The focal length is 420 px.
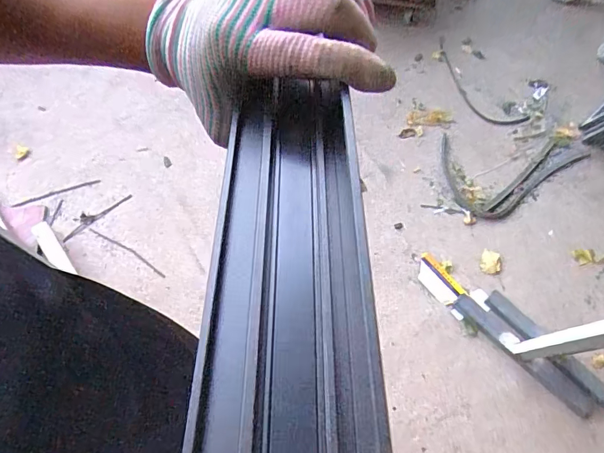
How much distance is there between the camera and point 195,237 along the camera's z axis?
1618 millimetres

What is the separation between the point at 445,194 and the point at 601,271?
2.143ft

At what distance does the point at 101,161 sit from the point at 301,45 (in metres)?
1.780

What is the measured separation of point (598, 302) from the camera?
4.916ft

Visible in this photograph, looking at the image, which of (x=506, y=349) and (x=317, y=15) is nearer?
(x=317, y=15)

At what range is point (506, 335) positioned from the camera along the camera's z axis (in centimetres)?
140.5

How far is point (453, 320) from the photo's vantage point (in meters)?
1.474

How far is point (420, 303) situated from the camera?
150.7 cm

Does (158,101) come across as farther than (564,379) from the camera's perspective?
Yes

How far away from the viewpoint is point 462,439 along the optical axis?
52.69 inches

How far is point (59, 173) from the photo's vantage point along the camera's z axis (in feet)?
5.882

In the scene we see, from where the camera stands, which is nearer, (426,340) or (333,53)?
(333,53)

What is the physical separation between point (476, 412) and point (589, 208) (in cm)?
103.0

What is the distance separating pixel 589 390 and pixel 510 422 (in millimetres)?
285

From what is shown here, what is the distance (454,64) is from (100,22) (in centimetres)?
202.4

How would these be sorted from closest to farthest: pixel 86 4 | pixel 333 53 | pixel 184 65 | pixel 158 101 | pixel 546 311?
pixel 333 53
pixel 184 65
pixel 86 4
pixel 546 311
pixel 158 101

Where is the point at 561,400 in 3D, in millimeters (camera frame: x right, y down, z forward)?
(831, 557, 1359)

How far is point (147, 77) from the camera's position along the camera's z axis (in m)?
1.653

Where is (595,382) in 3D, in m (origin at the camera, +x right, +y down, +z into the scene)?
(0.955, 0.506, 1.377)

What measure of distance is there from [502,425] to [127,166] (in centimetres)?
166.9

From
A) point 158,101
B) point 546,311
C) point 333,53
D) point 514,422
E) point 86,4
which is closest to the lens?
point 333,53

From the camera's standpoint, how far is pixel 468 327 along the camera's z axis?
145.2 cm

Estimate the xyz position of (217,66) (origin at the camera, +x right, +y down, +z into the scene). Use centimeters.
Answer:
(-4.8, -9.1, 24.0)
